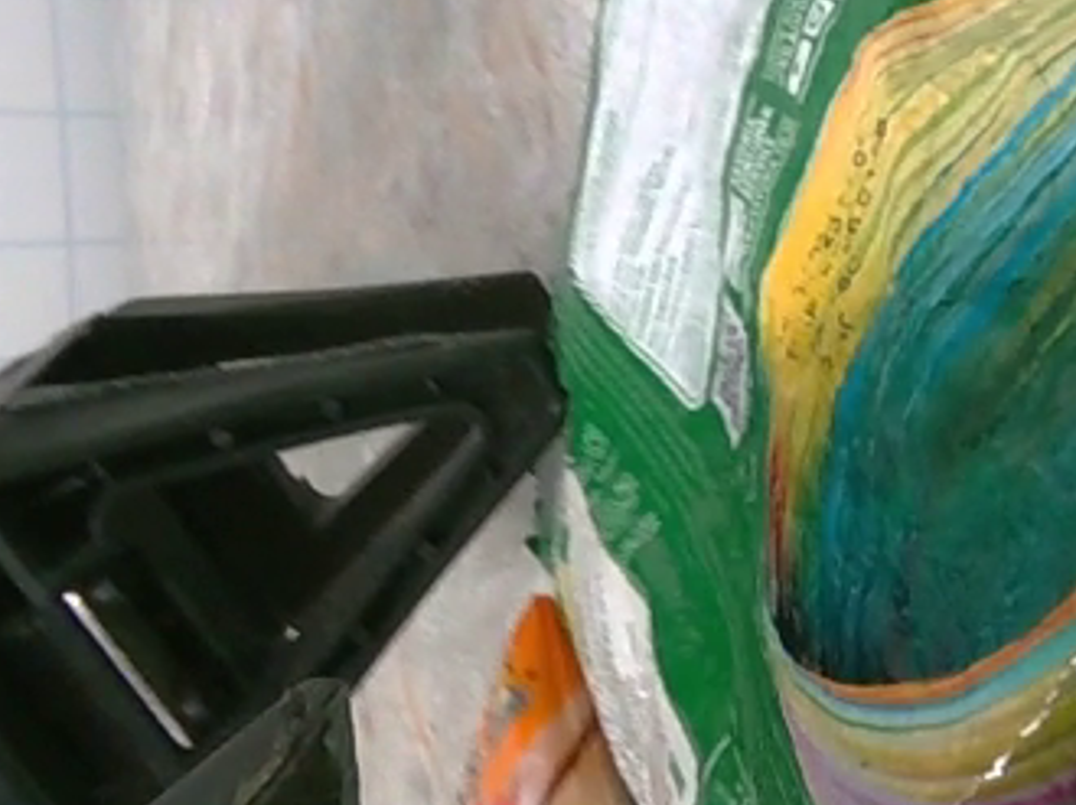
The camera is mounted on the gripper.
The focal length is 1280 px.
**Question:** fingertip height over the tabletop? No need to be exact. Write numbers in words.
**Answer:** Two inches.

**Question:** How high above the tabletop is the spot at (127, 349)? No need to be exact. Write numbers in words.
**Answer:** Three inches.

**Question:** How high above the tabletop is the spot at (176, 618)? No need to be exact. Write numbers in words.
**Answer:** Three inches.

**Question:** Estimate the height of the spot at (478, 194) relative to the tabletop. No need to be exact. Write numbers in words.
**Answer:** Zero inches.

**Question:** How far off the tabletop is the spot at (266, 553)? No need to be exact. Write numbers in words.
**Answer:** Two inches.

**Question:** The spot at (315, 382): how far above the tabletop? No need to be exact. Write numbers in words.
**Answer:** Two inches.

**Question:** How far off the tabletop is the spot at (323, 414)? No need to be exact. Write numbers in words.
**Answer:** Two inches.

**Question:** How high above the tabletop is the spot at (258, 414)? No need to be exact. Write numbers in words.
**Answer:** Two inches.

